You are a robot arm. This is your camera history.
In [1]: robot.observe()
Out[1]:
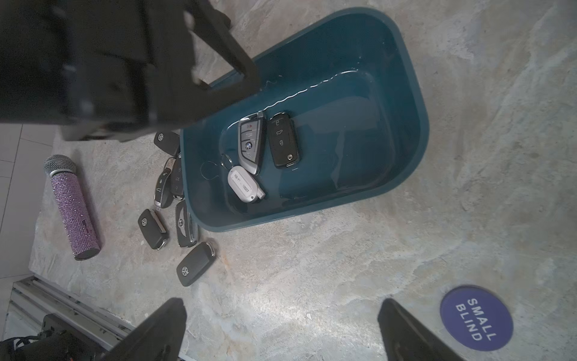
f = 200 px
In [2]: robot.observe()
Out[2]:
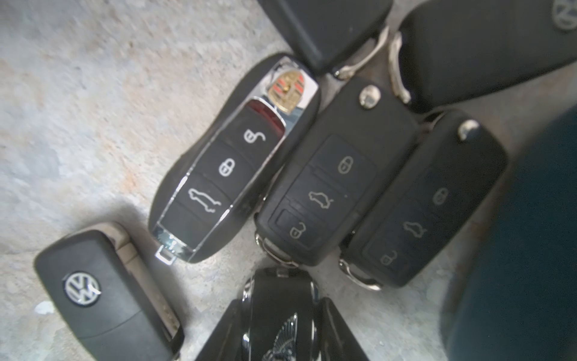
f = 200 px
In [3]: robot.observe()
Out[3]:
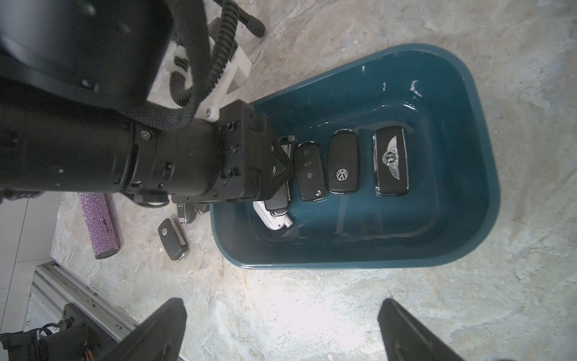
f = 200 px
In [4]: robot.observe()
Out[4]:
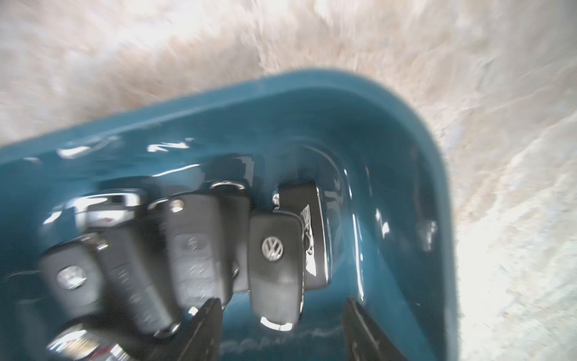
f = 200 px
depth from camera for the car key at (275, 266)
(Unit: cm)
12cm.
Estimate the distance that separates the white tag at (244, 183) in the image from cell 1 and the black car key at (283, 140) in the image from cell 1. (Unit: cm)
8cm.
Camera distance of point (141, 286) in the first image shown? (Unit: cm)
35cm.
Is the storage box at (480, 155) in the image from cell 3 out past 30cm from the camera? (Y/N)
N.
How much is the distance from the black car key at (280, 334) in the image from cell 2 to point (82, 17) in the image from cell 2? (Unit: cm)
14cm.
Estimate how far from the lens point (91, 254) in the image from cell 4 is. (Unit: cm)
12cm.
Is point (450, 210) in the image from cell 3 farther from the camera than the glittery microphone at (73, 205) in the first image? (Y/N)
N.
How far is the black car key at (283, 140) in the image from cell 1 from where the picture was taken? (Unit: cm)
25cm.
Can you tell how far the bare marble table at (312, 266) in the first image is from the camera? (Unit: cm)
24cm.
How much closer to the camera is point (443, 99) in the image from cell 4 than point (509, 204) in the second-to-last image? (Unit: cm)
5cm.
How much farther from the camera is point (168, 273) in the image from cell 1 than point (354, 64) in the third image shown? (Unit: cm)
15cm.
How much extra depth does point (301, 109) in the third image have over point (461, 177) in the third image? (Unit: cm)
7cm.
